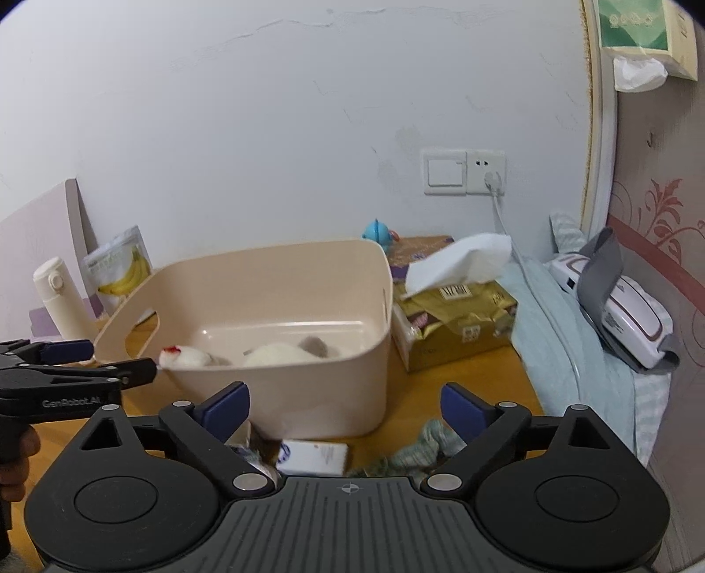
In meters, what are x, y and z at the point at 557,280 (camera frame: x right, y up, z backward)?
(0.334, 0.047, -0.454)

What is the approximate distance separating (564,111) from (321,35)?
0.49 metres

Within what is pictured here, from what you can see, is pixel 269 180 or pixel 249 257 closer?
pixel 249 257

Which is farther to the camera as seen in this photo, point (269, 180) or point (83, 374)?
point (269, 180)

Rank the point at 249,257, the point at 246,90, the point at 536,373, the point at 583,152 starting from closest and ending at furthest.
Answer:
the point at 536,373
the point at 249,257
the point at 246,90
the point at 583,152

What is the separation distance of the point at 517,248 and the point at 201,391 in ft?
2.21

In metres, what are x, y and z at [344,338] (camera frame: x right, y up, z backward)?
(-0.006, -0.035, -0.402)

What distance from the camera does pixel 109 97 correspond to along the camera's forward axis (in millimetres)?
436

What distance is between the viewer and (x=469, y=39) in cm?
41.0

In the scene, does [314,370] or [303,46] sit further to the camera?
[303,46]

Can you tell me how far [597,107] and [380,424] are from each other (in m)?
0.73

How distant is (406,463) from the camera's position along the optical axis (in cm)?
23.1

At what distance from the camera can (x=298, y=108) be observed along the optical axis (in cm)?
49.9

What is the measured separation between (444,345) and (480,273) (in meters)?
0.09

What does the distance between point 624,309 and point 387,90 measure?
0.52 metres

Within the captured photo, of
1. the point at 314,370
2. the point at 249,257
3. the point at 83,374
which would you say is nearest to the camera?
the point at 83,374

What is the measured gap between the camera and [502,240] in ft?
1.04

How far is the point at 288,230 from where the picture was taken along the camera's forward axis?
2.093ft

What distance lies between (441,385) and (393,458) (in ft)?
0.38

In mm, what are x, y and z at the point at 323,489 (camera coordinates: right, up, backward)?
(-5, -34, -55)

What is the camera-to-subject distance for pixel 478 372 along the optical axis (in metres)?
0.34

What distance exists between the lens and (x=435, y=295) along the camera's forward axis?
0.34 meters

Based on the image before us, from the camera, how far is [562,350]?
348 mm
